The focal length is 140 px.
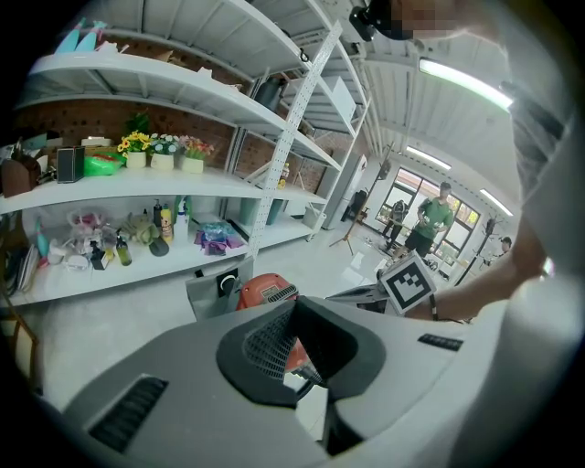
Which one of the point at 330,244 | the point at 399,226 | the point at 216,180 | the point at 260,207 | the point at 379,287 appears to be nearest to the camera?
the point at 379,287

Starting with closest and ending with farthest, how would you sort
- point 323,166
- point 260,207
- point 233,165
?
point 260,207
point 233,165
point 323,166

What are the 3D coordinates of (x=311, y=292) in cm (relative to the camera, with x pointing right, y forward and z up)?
(14.1, 108.1, -48.7)

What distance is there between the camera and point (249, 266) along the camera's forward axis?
1.784 ft

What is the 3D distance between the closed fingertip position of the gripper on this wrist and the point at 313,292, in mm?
1079

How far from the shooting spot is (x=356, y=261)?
74.10 inches

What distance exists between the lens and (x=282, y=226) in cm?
155.6

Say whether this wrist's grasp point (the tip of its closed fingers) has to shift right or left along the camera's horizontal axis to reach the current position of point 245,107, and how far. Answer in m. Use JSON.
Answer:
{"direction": "left", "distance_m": 0.220}

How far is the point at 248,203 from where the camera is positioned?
3.702 ft

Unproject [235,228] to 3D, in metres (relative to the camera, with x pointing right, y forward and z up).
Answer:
(-0.547, 1.232, 0.037)

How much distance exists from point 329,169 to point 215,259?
233.2 centimetres

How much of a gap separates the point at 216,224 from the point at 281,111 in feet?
4.346

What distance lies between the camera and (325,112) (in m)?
1.043

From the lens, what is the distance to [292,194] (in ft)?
3.586

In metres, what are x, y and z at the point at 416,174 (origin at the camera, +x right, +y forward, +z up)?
(4.226, 3.641, 2.039)

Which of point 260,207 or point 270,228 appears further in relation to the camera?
point 270,228

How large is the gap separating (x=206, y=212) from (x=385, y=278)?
139.7 centimetres

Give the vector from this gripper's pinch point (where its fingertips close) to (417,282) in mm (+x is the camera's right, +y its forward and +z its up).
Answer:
(170, 44, -19)

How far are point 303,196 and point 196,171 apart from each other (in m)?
0.850

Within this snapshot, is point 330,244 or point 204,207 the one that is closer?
point 204,207

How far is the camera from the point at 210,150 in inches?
25.20

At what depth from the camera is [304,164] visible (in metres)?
1.976

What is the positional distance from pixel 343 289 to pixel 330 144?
2.327 meters

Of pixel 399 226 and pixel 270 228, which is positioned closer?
pixel 270 228

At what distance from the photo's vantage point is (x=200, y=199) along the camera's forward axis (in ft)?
3.548

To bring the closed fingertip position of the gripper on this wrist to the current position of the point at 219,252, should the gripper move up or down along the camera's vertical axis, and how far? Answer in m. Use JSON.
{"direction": "down", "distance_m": 0.070}

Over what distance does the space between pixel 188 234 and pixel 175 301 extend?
442 mm
